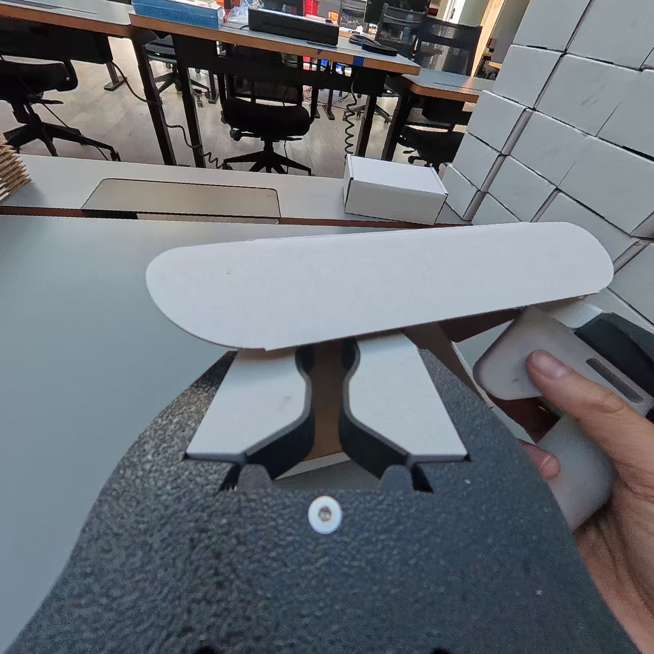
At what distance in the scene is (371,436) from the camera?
0.067m

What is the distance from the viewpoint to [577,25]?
0.308m

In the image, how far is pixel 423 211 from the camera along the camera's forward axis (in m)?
0.446

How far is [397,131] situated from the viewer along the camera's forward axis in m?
1.711

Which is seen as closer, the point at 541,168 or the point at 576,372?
the point at 576,372

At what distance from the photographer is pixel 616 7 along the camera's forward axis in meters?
0.274

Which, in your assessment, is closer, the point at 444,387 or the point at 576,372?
the point at 444,387

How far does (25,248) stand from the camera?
0.955ft

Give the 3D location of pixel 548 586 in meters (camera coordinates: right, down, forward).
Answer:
(0.033, 0.039, 0.041)

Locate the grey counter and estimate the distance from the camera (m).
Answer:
[71,318], 0.245 m

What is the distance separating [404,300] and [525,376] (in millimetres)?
85

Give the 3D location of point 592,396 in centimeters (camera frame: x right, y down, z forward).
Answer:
(10.5, 2.8, 10.9)

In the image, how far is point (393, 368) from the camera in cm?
8.6

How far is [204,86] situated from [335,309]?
174.01 inches

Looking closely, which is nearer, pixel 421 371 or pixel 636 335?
pixel 421 371

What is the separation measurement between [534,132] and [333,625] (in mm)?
511

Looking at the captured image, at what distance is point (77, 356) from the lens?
0.222 metres

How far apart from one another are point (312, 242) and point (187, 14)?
1.602 m

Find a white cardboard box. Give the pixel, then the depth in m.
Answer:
(371, 283), 0.096 m
